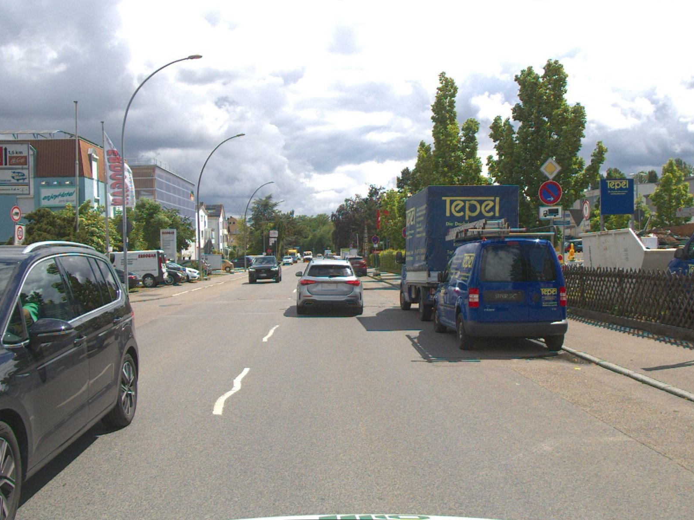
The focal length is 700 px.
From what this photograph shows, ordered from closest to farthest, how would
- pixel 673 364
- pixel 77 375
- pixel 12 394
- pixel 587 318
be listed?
pixel 12 394 → pixel 77 375 → pixel 673 364 → pixel 587 318

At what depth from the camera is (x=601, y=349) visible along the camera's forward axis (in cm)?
1135

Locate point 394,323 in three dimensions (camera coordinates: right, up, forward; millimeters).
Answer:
(1137, -1423, 16593)

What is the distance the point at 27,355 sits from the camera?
440 cm

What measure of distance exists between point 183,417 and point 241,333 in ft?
24.8

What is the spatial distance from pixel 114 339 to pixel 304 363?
15.8ft

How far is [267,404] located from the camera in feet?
24.3

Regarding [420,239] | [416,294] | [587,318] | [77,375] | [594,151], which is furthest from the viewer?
[594,151]

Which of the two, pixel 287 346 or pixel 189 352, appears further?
pixel 287 346

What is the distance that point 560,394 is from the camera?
7.92m

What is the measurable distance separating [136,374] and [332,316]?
466 inches

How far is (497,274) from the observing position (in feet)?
38.4

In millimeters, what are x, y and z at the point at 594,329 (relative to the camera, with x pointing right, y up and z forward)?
(4902, -1304, 13957)

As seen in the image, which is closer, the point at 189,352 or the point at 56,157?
the point at 189,352

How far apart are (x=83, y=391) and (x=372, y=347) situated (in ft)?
24.5

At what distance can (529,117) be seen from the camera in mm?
32075

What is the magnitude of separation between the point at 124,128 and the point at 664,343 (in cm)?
2506

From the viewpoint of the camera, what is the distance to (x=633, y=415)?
6925mm

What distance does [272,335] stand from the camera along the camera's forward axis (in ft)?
45.1

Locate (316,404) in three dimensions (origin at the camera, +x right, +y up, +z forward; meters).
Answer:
(-0.32, -1.47, 7.47)

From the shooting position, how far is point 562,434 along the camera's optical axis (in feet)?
20.2

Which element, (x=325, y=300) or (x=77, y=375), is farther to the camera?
(x=325, y=300)

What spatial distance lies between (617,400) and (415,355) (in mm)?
3972
